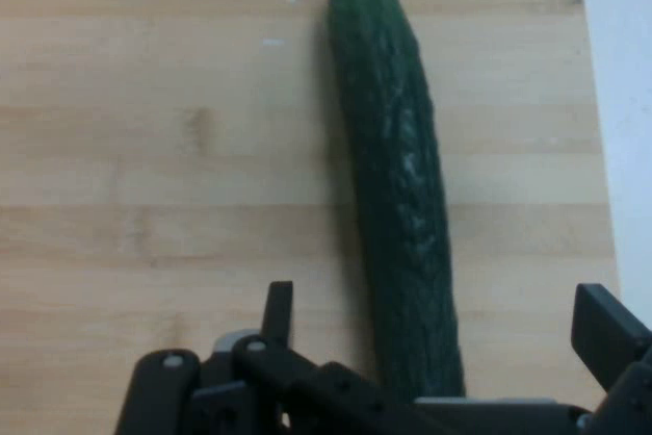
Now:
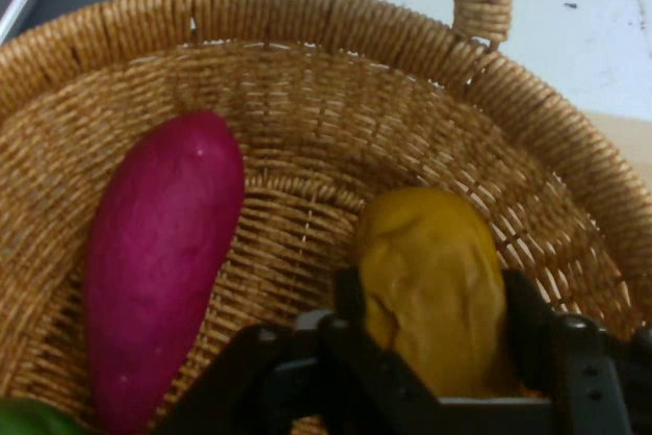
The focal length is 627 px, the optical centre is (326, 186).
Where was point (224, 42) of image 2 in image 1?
out of view
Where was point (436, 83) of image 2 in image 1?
out of view
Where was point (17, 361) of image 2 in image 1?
out of view
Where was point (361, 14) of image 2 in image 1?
out of view
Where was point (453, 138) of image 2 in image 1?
out of view
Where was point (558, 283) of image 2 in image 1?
out of view
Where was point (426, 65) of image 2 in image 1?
out of view
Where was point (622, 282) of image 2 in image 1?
out of view
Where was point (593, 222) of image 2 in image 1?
out of view
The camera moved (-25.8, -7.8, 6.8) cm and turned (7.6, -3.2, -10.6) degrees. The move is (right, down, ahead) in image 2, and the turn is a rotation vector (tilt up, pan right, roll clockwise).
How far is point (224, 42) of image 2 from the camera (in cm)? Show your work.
Match in image 1: out of view, so can't triangulate
Estimated depth ≈ 22.1 cm
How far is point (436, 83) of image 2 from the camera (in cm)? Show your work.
Match in image 1: out of view, so can't triangulate
Estimated depth ≈ 21.4 cm
